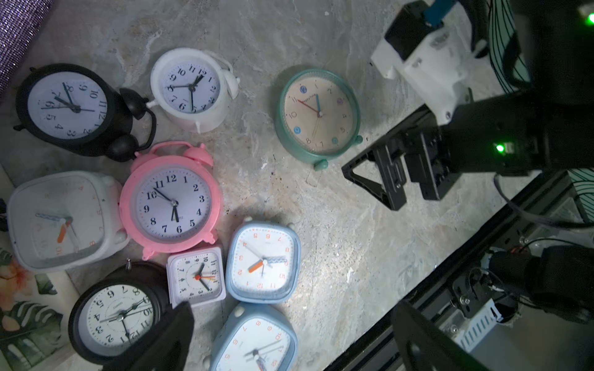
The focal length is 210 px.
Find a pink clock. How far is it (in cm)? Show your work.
Pixel: (172, 196)
Opposite edges: (156, 144), (182, 250)
Size in pixels = √((182 - 156)² + (250 - 144)²) = 109 px
True size ≈ 13.6 cm
Distance = focal length · true size / size in pixels = 210 · 13.6 / 109 = 26.2 cm
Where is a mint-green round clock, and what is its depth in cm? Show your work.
Pixel: (318, 117)
Opposite edges: (290, 80), (343, 152)
Size in pixels = √((343 - 290)² + (152 - 80)²) = 89 px
True size ≈ 12.1 cm
Distance = focal length · true size / size in pixels = 210 · 12.1 / 89 = 28.6 cm
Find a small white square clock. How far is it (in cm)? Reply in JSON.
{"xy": [195, 267], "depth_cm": 25.5}
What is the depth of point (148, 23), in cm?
28.7
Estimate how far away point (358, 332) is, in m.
0.32
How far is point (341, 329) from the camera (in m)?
0.31
